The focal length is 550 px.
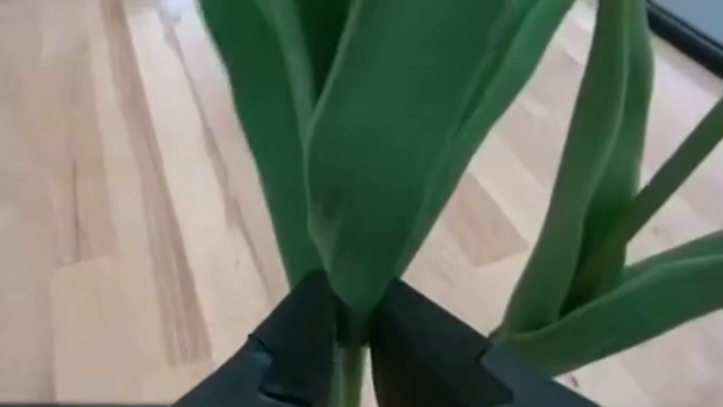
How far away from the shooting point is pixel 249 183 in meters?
0.432

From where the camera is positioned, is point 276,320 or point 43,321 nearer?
point 276,320

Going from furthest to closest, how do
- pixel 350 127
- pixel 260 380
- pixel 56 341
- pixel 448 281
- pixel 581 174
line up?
1. pixel 448 281
2. pixel 56 341
3. pixel 581 174
4. pixel 350 127
5. pixel 260 380

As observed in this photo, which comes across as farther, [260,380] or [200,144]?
[200,144]

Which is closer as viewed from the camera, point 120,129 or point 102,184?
point 102,184

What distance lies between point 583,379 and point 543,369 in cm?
25.3

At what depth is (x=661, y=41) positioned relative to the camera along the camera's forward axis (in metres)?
0.612

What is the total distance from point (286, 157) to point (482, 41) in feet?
0.149

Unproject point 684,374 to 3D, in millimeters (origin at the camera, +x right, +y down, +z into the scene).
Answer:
(194, 103, 353)

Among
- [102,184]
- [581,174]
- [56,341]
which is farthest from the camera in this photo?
[102,184]

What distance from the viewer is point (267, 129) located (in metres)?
0.112

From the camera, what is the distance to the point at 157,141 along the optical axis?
1.503ft

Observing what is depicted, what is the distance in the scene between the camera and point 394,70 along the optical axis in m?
0.086

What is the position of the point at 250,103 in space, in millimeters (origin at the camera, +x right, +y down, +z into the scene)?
(-24, -21, 114)

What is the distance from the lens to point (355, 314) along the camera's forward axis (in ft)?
0.332

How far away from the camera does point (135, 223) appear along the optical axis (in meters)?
0.395

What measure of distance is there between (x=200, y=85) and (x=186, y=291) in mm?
236

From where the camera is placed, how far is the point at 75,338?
0.330 meters

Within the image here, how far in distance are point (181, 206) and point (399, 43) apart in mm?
358

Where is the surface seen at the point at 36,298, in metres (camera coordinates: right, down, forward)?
(-0.220, 0.064, 0.347)

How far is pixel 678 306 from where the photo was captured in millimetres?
110

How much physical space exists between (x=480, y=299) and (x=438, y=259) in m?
0.041

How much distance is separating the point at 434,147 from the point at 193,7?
23.73 inches
